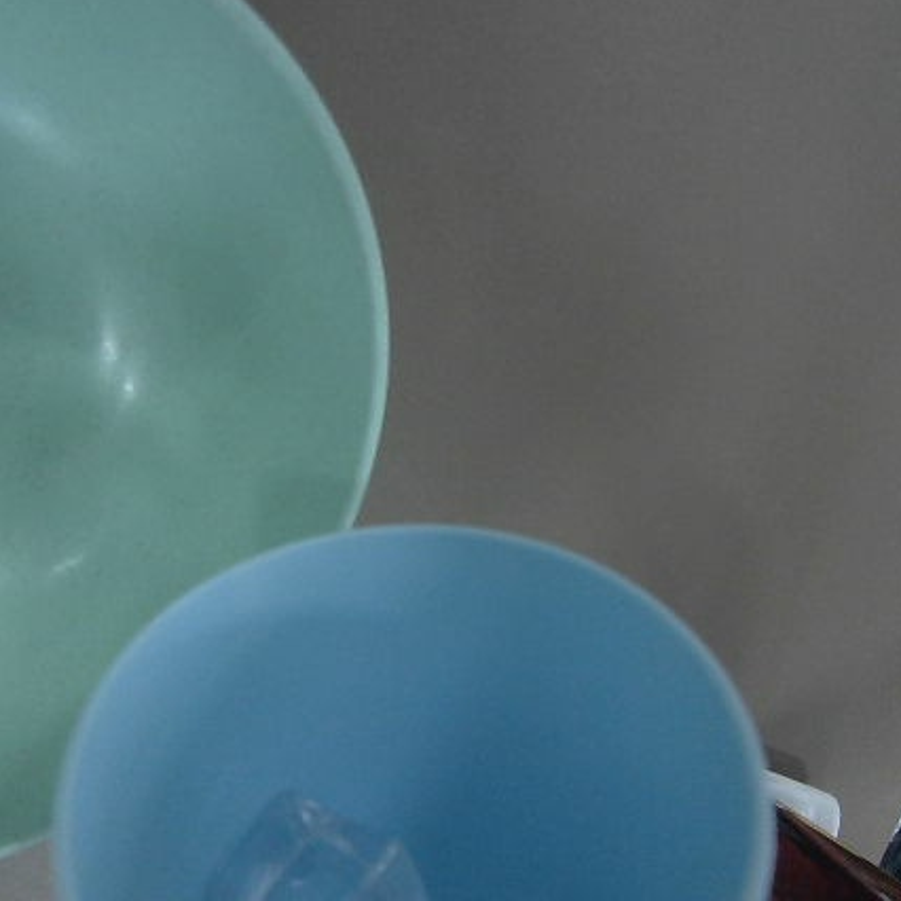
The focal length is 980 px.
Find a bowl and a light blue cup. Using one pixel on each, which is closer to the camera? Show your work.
Bowl: at (24, 320), depth ≈ 17.8 cm
Light blue cup: at (470, 690), depth ≈ 15.2 cm
Comparison: 15.2 < 17.8
Answer: light blue cup
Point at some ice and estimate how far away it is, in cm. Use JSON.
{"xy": [301, 853], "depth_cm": 14.9}
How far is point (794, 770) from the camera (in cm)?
41.2
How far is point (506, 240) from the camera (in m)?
0.242
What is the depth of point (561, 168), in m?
0.245
